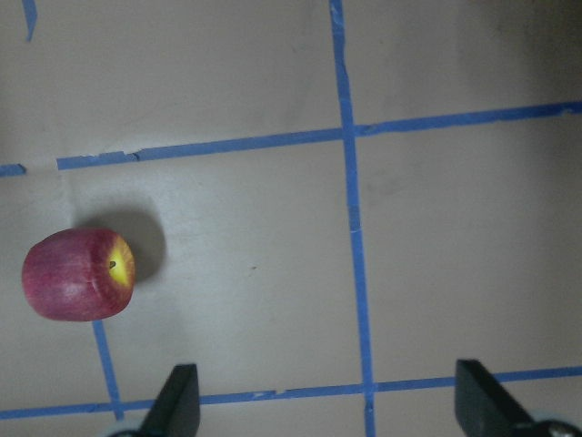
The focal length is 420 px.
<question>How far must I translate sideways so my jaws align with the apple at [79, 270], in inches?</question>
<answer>6.8 in to the left.</answer>
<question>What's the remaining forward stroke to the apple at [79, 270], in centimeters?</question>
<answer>15.7 cm.</answer>
